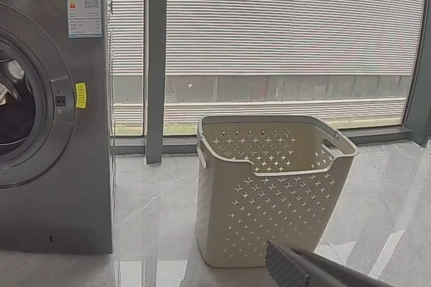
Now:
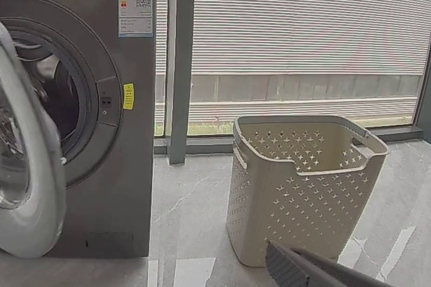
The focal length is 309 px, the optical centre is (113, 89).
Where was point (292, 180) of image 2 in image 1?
[250, 180]
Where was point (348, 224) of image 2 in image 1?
[316, 227]
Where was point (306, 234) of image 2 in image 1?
[271, 235]
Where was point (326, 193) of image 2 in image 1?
[289, 195]
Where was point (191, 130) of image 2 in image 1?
[169, 130]
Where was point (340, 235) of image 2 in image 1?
[308, 238]
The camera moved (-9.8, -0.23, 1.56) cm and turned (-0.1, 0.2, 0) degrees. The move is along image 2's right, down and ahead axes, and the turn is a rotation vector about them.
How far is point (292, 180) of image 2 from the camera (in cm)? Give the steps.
Same point in image 1: (250, 180)
Lens distortion: too large to triangulate
Depth ~ 60.8 cm
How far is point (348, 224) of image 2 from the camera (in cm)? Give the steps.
Same point in image 1: (316, 227)
Lens distortion: too large to triangulate
Depth ~ 64.4 cm
